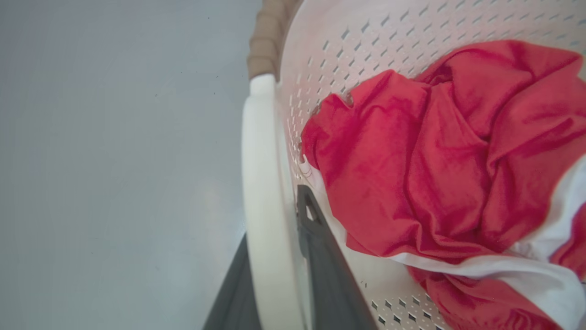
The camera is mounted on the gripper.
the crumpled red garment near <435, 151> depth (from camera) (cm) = 16.2
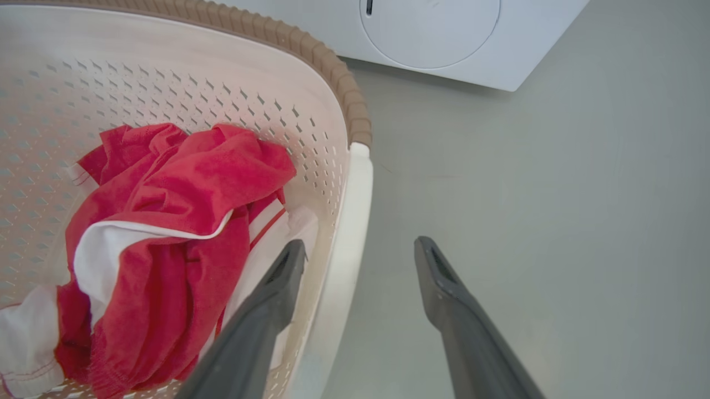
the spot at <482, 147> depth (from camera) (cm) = 27.7
